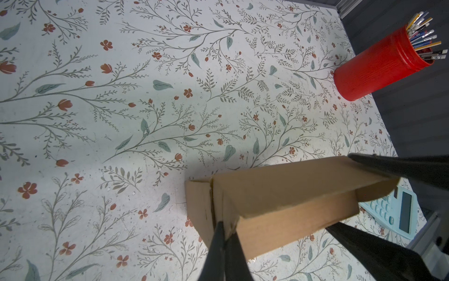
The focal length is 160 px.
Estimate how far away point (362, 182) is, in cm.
10.9
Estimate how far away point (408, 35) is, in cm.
32.2
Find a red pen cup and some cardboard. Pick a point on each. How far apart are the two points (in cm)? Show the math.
Red pen cup: pixel (390, 60), depth ≈ 34.9 cm
Cardboard: pixel (265, 206), depth ≈ 7.6 cm
Offset in the image plane ≈ 40.0 cm
Depth offset = 34.9 - 7.6 = 27.3 cm
Total distance = sqrt(offset in the image plane^2 + depth offset^2) = sqrt(40.0^2 + 27.3^2) = 48.4 cm
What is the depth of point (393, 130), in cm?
55.1
